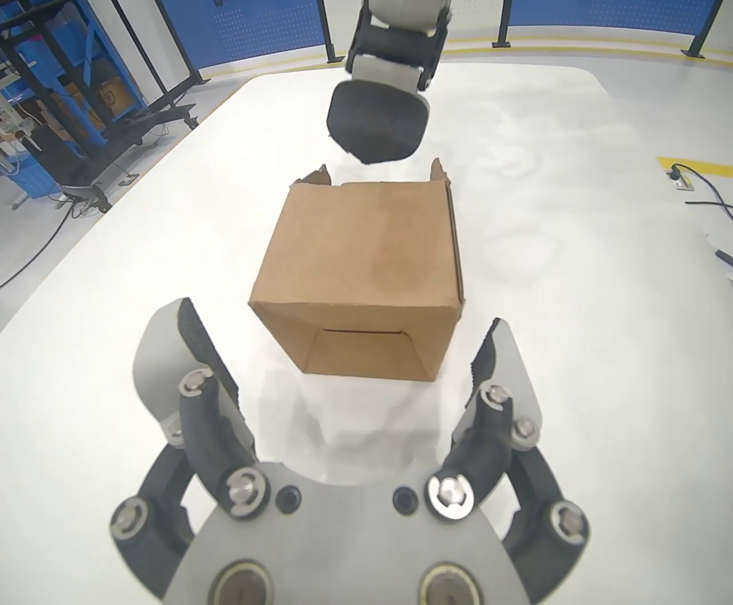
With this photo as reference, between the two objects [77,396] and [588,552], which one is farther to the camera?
[77,396]

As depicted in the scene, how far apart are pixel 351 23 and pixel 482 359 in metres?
3.23

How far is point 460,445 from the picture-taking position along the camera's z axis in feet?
0.23

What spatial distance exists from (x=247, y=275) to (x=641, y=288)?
28.8 cm

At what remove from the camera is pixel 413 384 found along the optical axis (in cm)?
16.0

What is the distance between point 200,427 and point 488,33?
319.6cm

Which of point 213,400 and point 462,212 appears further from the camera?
point 462,212

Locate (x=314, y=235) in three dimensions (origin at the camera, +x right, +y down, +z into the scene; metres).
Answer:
(-0.016, -0.032, 0.120)

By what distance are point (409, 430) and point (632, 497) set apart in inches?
4.27

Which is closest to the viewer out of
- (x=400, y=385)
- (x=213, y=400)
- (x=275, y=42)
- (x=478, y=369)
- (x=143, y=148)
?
(x=213, y=400)

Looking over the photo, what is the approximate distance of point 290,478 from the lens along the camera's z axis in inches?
2.42

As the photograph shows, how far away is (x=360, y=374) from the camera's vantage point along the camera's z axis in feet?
0.53

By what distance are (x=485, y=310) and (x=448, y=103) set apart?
0.32 metres

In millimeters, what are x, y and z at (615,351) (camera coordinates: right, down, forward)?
(158, 26, 154)

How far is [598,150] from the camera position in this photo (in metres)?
0.26

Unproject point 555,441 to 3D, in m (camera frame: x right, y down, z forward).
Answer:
(0.104, 0.068, 0.133)

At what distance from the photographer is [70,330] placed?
8.61 inches

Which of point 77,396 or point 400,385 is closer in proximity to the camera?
point 400,385

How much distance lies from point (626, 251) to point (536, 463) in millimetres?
214

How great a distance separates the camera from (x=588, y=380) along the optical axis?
0.15 metres

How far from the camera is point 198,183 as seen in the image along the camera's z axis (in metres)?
0.32

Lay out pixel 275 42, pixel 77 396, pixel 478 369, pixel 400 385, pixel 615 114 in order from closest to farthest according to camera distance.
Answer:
pixel 478 369
pixel 400 385
pixel 77 396
pixel 615 114
pixel 275 42

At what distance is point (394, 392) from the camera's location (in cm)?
15.9
